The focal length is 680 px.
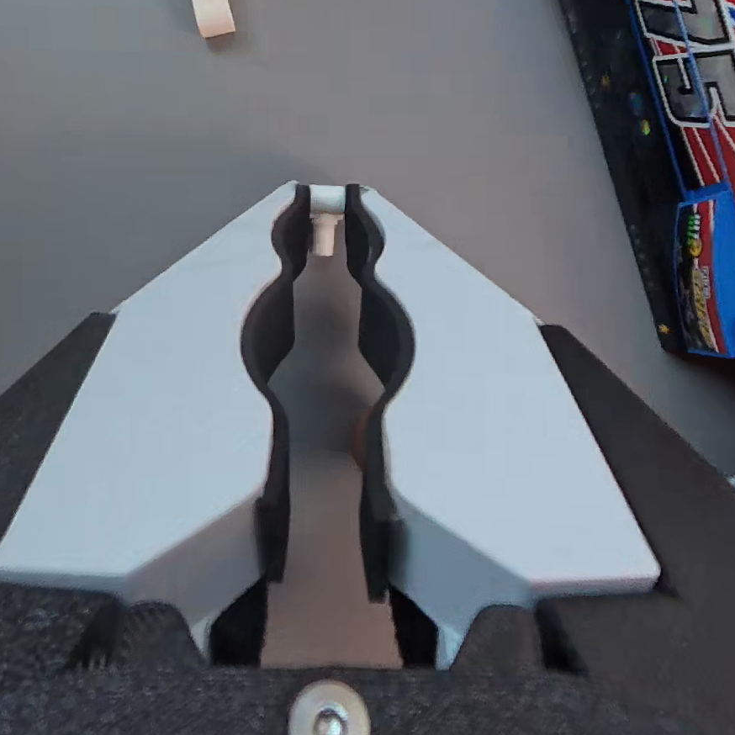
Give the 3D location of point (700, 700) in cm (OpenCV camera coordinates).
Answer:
(2.6, 2.6, 6.2)

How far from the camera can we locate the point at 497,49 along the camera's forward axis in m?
0.152

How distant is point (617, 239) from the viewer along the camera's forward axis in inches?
6.26

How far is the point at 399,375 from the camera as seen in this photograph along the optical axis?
100 mm

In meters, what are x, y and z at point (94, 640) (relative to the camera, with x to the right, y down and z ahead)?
(-0.024, 0.023, 0.063)

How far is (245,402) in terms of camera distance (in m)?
0.083

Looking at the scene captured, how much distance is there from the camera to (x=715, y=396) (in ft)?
0.541

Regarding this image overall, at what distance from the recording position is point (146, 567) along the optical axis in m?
0.067

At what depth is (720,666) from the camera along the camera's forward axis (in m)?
0.064

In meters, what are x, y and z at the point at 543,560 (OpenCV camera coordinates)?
(0.017, 0.017, 0.070)

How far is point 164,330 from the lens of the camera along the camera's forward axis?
9.2 cm

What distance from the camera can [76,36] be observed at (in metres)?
0.144
